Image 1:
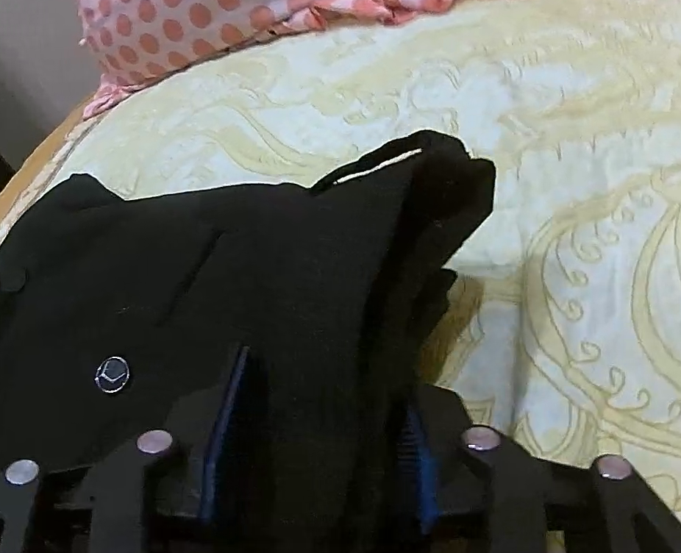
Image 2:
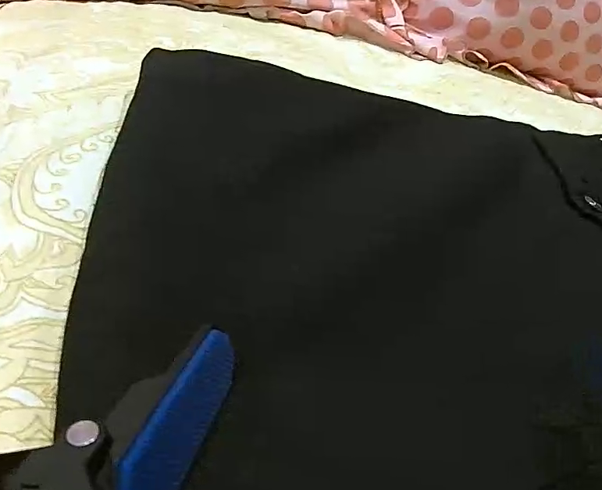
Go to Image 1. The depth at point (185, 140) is 0.308 m.
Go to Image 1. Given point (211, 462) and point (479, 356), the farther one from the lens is point (479, 356).
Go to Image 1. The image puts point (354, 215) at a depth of 0.119 m.
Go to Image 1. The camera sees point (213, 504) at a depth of 0.068 m.
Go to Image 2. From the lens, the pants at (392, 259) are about 0.166 m away.
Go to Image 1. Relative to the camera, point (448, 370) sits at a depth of 0.125 m.
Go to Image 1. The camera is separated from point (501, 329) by 0.125 m.
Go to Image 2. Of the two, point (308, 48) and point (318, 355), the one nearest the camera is point (318, 355).
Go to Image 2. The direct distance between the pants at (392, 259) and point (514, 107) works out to 0.307 m.
